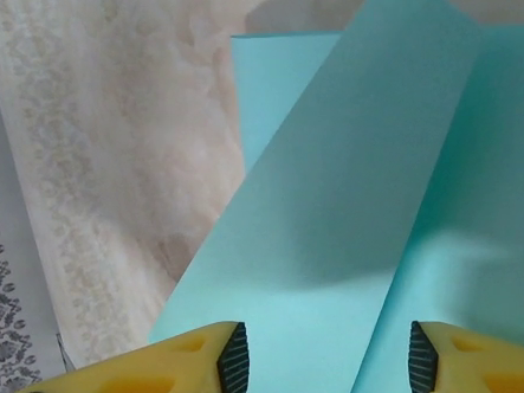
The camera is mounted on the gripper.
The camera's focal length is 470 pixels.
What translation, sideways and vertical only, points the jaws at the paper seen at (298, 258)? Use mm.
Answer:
left: 7 / up: 11
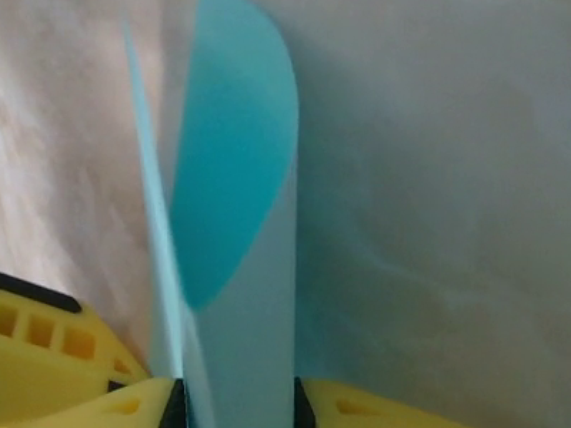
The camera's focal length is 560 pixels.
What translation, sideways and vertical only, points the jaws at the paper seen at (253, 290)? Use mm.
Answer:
right: 2 / up: 15
